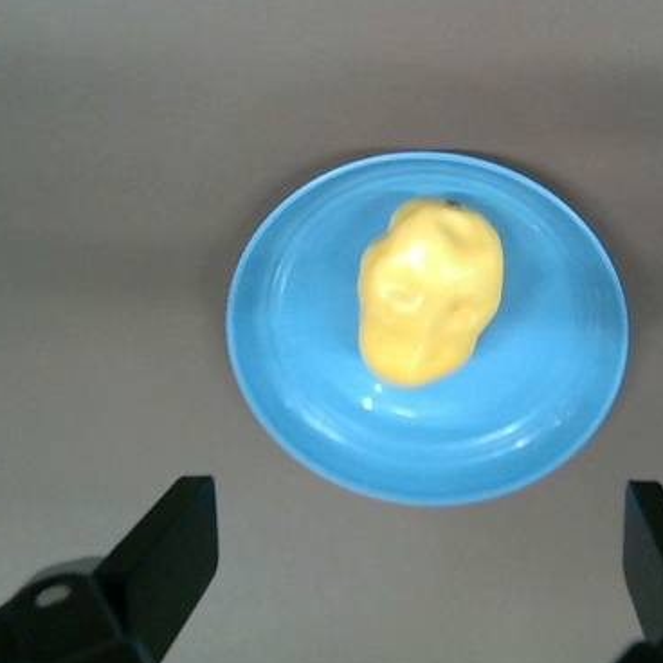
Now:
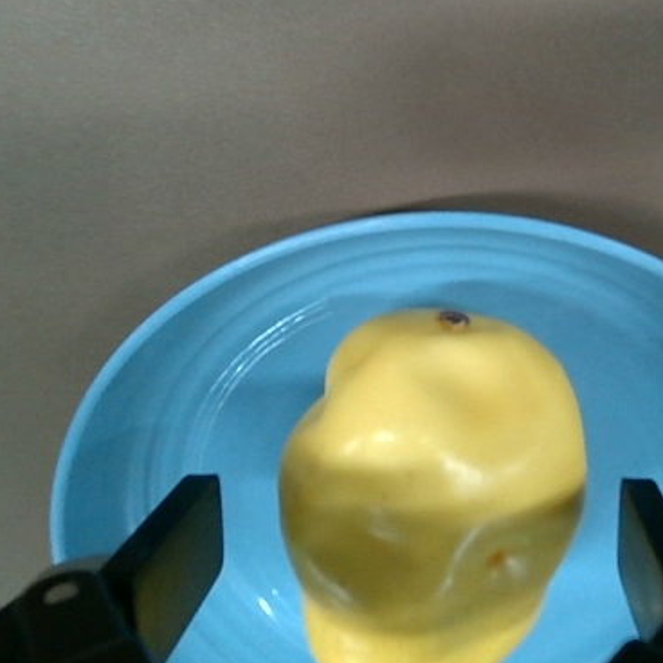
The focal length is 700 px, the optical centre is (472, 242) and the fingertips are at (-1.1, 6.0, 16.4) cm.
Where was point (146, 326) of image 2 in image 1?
[305, 188]
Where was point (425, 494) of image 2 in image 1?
[432, 274]
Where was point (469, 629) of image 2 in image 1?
[440, 339]
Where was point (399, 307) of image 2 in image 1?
[425, 196]
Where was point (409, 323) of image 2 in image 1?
[433, 201]
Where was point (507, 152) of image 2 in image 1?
[489, 131]
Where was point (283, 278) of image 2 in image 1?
[369, 176]
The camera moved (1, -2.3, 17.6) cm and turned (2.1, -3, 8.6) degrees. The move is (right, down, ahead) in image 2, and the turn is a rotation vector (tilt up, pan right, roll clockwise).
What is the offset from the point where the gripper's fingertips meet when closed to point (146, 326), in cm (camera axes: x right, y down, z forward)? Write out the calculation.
Match in image 1: (305, 188)
Lens distortion: small
With the camera's turn undone = (305, 188) rotated by (-2.1, 3, -8.6) degrees = (339, 237)
Disparity in x = 339 - 146 = 193 px
Pixels from centre = 339 - 472 = -133 px
Depth = (focal length * move right - pixels from centre * move ahead) / disparity = (700 * 1 - (-133) * 17.6) / 193 = (700 - (-2340.8)) / 193 = 3040.8 / 193 = 15.8 cm
Right of the camera = (x - centre x) * depth / focal length = (146 - 472) * 15.8 / 700 = -7.4 cm
Down from the camera = (y - centre y) * depth / focal length = (326 - 242) * 15.8 / 700 = 1.9 cm
From the fingertips = (right, down, depth) - fingertips = (-7.4, 1.9, 15.8) - (-1.1, 6.0, 16.4) = (-6.3, -4.1, -0.6) cm
Between the fingers? no
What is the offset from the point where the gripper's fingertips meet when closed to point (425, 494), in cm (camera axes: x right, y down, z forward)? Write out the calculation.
Match in image 1: (432, 274)
Lens distortion: small
With the camera's turn undone = (432, 274) rotated by (-2.1, 3, -8.6) degrees = (476, 302)
Disparity in y = 302 - 494 = -192 px
Pixels from centre = 302 - 242 = 60 px
Depth = (focal length * move down - pixels from centre * move ahead) / disparity = (700 * (-2.3) - 60 * 17.6) / (-192) = (-1610 - 1056) / (-192) = -2666 / (-192) = 13.9 cm
Right of the camera = (x - centre x) * depth / focal length = (425 - 472) * 13.9 / 700 = -0.9 cm
Down from the camera = (y - centre y) * depth / focal length = (494 - 242) * 13.9 / 700 = 5.0 cm
From the fingertips = (right, down, depth) - fingertips = (-0.9, 5.0, 13.9) - (-1.1, 6.0, 16.4) = (0.2, -1.0, -2.5) cm
Between the fingers? maybe
